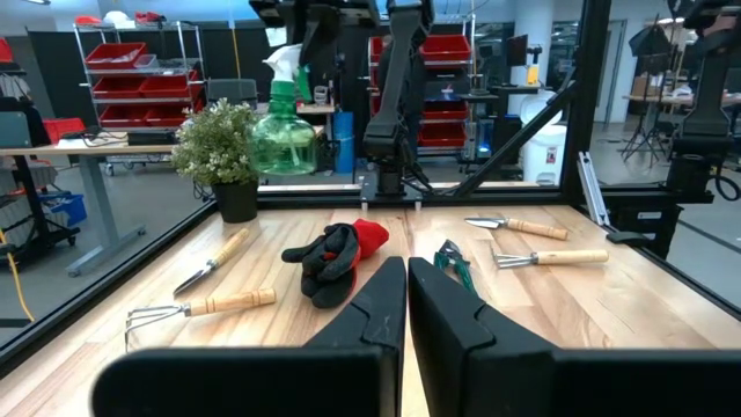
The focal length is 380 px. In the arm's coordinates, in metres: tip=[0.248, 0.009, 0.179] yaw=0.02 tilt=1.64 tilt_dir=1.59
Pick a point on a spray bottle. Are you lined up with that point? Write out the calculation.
Spray bottle: pixel (284, 138)
Where the gripper would land, going straight down: below the picture
Offset right in the picture ≈ -0.122 m
Offset up in the picture ≈ 0.368 m
Picture right, in the arm's axes = (cos(yaw), sin(yaw)) = (cos(0.02), sin(0.02)) = (1.000, 0.020)
Picture up, in the arm's axes = (-sin(yaw), cos(yaw)) = (-0.020, 1.000)
Move = offset right × picture right + offset up × picture up = -0.122 × (1.000, 0.020) + 0.368 × (-0.020, 1.000) = (-0.129, 0.366) m
Target = tip + move = (0.248, 0.009) + (-0.129, 0.366) = (0.119, 0.375) m
Length of the move = √((-0.129)² + 0.366²) = 0.388 m
Lined up (within 0.02 m)? 0.388 ≥ 0.02, so no
